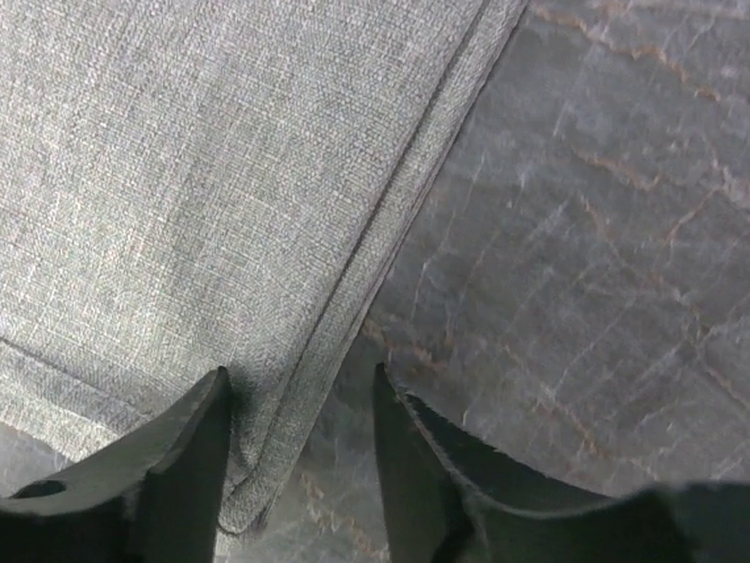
**Is the gap between the fingertips and the cloth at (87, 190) smaller than 5 cm? (Y/N)**
N

